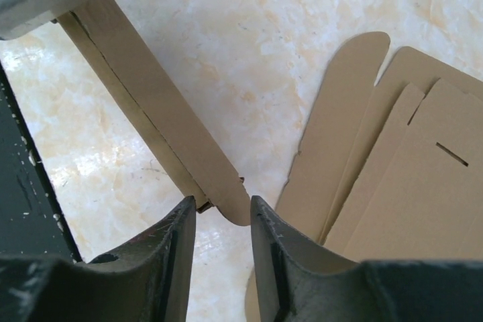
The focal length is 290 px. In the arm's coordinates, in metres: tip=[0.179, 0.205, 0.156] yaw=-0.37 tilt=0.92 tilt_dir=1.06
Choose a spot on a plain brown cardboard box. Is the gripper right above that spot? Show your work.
Plain brown cardboard box: at (426, 206)
Spot straight below the gripper: (218, 200)
Offset right in the picture ≈ 0.256 m
Offset up in the picture ≈ -0.020 m
Picture right, in the arm's axes = (cos(yaw), sin(yaw)) = (cos(-0.37), sin(-0.37)) = (0.932, -0.362)
Picture up, in the arm's axes = (-sin(yaw), cos(yaw)) = (0.362, 0.932)
Move = offset right * picture right + offset up * picture up = 0.256 * (0.932, -0.362) + (-0.020) * (0.362, 0.932) = (0.231, -0.111) m
Goal = tip + move = (0.179, 0.205) + (0.231, -0.111) = (0.410, 0.094) m
Distance to move = sqrt(0.231^2 + (-0.111)^2) = 0.256 m
Lined up (within 0.02 m)? 0.256 >= 0.02, so no
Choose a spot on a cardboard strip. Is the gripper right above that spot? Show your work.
Cardboard strip: at (99, 28)
Spot straight below the gripper: (218, 200)
Offset right in the picture ≈ -0.064 m
Offset up in the picture ≈ 0.090 m
Picture right, in the arm's axes = (cos(yaw), sin(yaw)) = (cos(-0.37), sin(-0.37)) = (0.932, -0.362)
Picture up, in the arm's axes = (-sin(yaw), cos(yaw)) = (0.362, 0.932)
Move = offset right * picture right + offset up * picture up = -0.064 * (0.932, -0.362) + 0.090 * (0.362, 0.932) = (-0.027, 0.107) m
Goal = tip + move = (0.179, 0.205) + (-0.027, 0.107) = (0.152, 0.312) m
Distance to move = sqrt((-0.027)^2 + 0.107^2) = 0.110 m
Lined up (within 0.02 m)? 0.110 >= 0.02, so no
